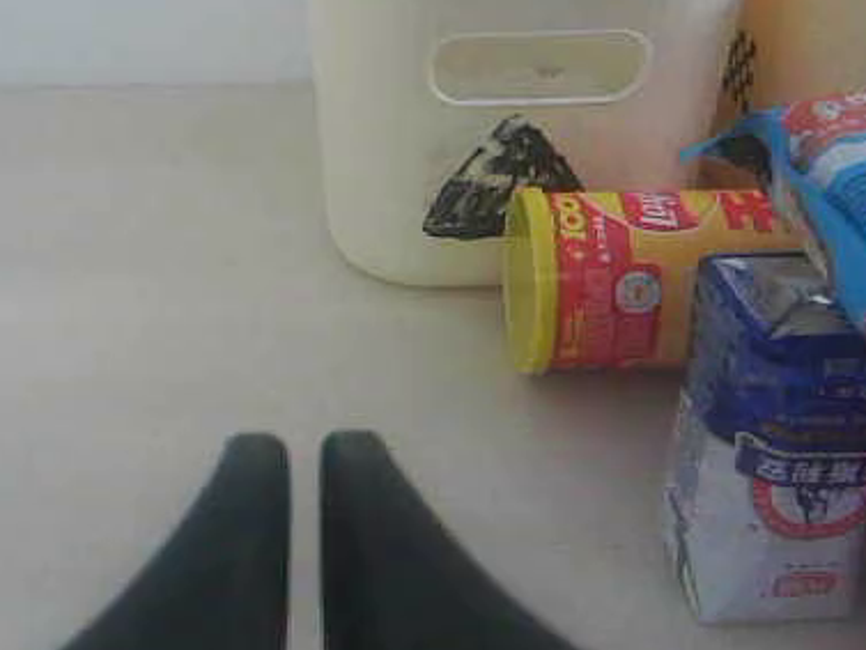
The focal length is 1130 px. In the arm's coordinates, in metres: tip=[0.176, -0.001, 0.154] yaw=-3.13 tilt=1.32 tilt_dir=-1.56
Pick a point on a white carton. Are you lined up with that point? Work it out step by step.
White carton: at (779, 442)
Going straight down, the gripper lands: below the image
Error right in the image ≈ 0.125 m
Error up in the image ≈ 0.144 m
Image right, in the arm's axes = (cos(yaw), sin(yaw)) = (cos(-3.13), sin(-3.13)) = (-1.000, -0.012)
Image up, in the arm's axes = (-sin(yaw), cos(yaw)) = (0.012, -1.000)
Move = error right × image right + error up × image up = 0.125 × (-1.000, -0.012) + 0.144 × (0.012, -1.000) = (-0.123, -0.145) m
New position = tip + move = (0.176, -0.001) + (-0.123, -0.145) = (0.053, -0.146) m
Distance to move = √((-0.123)² + (-0.145)²) = 0.190 m
Lined up (within 0.02 m)? 0.190 ≥ 0.02, so no
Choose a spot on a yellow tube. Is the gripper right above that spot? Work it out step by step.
Yellow tube: at (644, 274)
Going straight down, the gripper lands: below the image
Error right in the image ≈ 0.117 m
Error up in the image ≈ 0.246 m
Image right, in the arm's axes = (cos(yaw), sin(yaw)) = (cos(-3.13), sin(-3.13)) = (-1.000, -0.012)
Image up, in the arm's axes = (-sin(yaw), cos(yaw)) = (0.012, -1.000)
Move = error right × image right + error up × image up = 0.117 × (-1.000, -0.012) + 0.246 × (0.012, -1.000) = (-0.114, -0.247) m
New position = tip + move = (0.176, -0.001) + (-0.114, -0.247) = (0.062, -0.248) m
Distance to move = √((-0.114)² + (-0.247)²) = 0.272 m
Lined up (within 0.02 m)? 0.272 ≥ 0.02, so no
